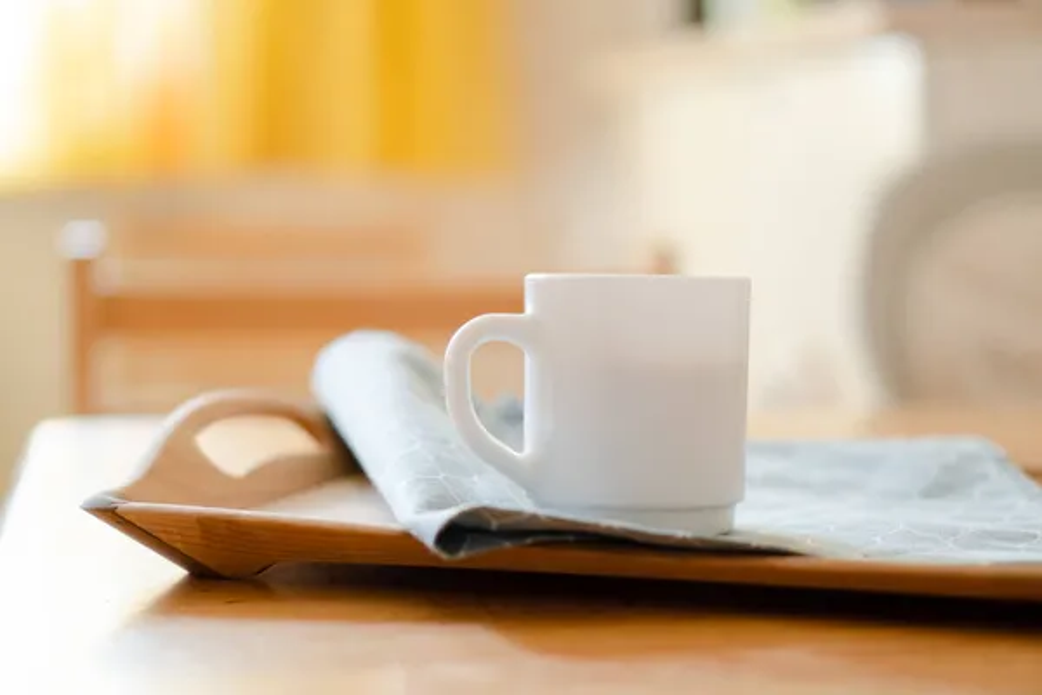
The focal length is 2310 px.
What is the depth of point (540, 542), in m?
0.69
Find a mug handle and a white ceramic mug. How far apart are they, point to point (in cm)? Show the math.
Mug handle: pixel (462, 388), depth ≈ 76.7 cm
White ceramic mug: pixel (622, 397), depth ≈ 74.1 cm
Difference in the image plane ≈ 5.2 cm
Depth difference = 76.7 - 74.1 = 2.6 cm
Total distance = √(difference in the image plane² + depth difference²) = √(5.2² + 2.6²) = 5.8 cm
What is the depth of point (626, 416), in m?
0.74
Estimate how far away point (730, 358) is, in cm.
75.2
